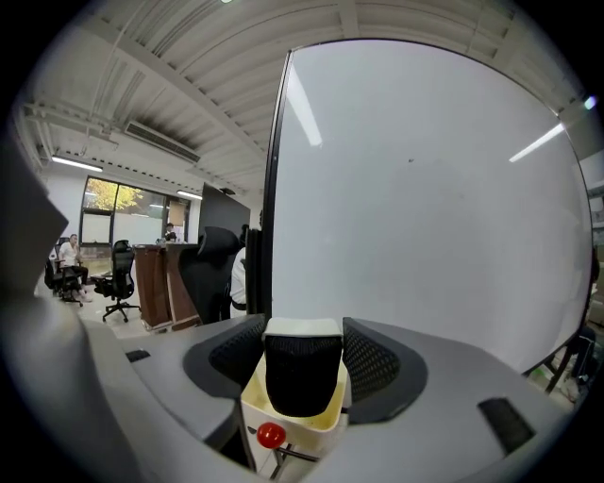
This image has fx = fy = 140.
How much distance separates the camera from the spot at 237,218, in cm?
Roughly 187.9 cm.
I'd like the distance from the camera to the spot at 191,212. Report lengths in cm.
The depth is 387.9 cm.
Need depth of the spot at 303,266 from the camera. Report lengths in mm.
The spot at 303,266 sits about 200 mm away.
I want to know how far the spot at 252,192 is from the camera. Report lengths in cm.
I'd say 408.3 cm.
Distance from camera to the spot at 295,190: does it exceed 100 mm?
yes
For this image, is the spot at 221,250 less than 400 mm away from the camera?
no
